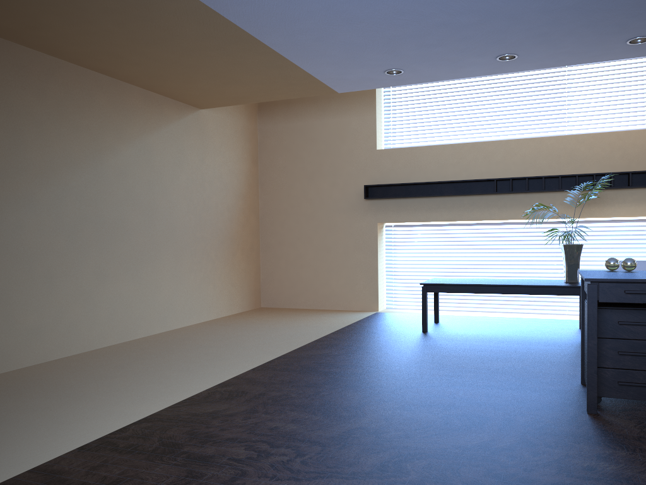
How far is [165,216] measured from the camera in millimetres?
7221

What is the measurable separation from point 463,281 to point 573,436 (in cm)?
384

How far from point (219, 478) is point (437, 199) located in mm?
6382

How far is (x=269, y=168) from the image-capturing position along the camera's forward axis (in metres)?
9.45

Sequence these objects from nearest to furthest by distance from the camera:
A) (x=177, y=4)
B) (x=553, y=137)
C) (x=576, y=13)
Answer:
1. (x=177, y=4)
2. (x=576, y=13)
3. (x=553, y=137)

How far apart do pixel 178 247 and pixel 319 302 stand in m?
2.69

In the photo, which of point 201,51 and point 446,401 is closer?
point 446,401

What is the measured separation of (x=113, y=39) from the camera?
5134mm

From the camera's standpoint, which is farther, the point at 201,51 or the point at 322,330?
the point at 322,330

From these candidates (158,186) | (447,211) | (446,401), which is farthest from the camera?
(447,211)

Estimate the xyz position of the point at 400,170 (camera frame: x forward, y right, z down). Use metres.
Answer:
(8.60, 1.20, -1.33)

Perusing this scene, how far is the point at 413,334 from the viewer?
6.72 m

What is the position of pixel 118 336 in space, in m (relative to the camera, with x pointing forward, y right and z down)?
(6.43, -2.35, 0.91)

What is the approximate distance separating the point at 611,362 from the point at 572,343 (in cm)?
233

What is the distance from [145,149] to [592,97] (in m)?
6.14

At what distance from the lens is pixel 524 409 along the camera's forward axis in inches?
149

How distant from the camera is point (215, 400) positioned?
13.4 ft

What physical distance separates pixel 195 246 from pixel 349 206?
257cm

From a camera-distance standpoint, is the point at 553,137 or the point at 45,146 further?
the point at 553,137

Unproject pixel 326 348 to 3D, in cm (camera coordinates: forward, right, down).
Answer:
(596, 4, 97)

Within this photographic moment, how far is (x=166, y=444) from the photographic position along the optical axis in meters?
3.23

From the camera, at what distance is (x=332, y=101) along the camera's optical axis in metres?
8.98

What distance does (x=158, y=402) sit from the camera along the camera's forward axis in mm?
4069
